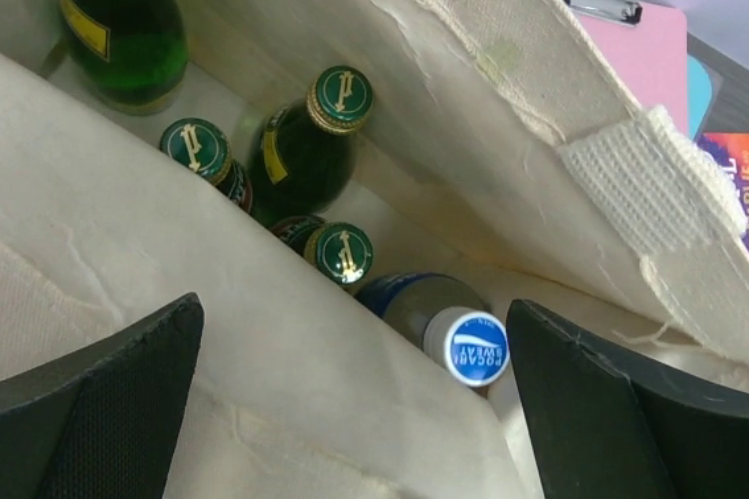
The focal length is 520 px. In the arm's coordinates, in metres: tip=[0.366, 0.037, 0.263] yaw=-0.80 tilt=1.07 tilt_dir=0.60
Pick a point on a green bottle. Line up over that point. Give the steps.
Green bottle: pixel (122, 19)
Going straight down, the gripper lands at: (269, 322)
Offset right in the picture ≈ -0.091 m
Offset up in the picture ≈ 0.151 m
Picture right, in the arm's axes = (cos(yaw), sin(yaw)) = (cos(-0.80), sin(-0.80)) = (0.697, -0.717)
Picture up, in the arm's axes = (-sin(yaw), cos(yaw)) = (0.717, 0.697)
Move = offset right × picture right + offset up × picture up = -0.091 × (0.697, -0.717) + 0.151 × (0.717, 0.697) = (0.045, 0.170) m
Goal = tip + move = (0.366, 0.037) + (0.045, 0.170) = (0.411, 0.207) m
Distance to move = √(0.045² + 0.170²) = 0.176 m
Lined up to begin with (within 0.02 m)? 0.176 ≥ 0.02, so no
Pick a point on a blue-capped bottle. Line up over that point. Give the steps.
Blue-capped bottle: pixel (441, 328)
Going straight down, the gripper lands at: (269, 322)
Offset right in the picture ≈ 0.047 m
Offset up in the picture ≈ -0.005 m
Picture right, in the arm's axes = (cos(yaw), sin(yaw)) = (cos(-0.80), sin(-0.80)) = (0.697, -0.717)
Picture up, in the arm's axes = (-sin(yaw), cos(yaw)) = (0.717, 0.697)
Move = offset right × picture right + offset up × picture up = 0.047 × (0.697, -0.717) + (-0.005) × (0.717, 0.697) = (0.029, -0.037) m
Goal = tip + move = (0.366, 0.037) + (0.029, -0.037) = (0.395, 0.000) m
Distance to move = √(0.029² + (-0.037)²) = 0.047 m
Lined up to begin with (within 0.02 m)? 0.047 ≥ 0.02, so no
